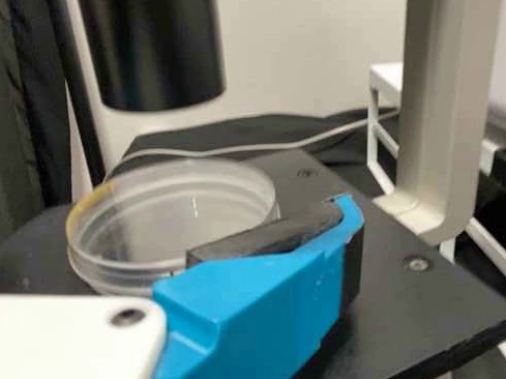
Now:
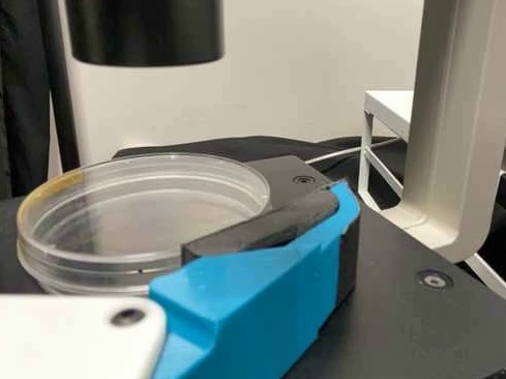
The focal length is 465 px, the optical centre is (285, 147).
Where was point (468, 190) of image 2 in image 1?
[451, 177]
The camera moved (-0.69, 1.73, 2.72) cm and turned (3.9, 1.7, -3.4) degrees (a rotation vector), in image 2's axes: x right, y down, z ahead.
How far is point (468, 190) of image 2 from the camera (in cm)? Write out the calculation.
Match in image 1: (451, 177)
Lens distortion: small
With the camera's turn undone = (451, 177) rotated by (-3.9, -1.7, 3.4) degrees = (434, 218)
Parallax in x = 434 - 468 = -34 px
Pixels from centre = 434 - 285 = 149 px
Depth = (focal length * move right - pixels from centre * move ahead) / parallax = (465 * (-0.69) - 149 * 2.72) / (-34) = (-320.85 - 405.28) / (-34) = -726.13 / (-34) = 21.4 cm
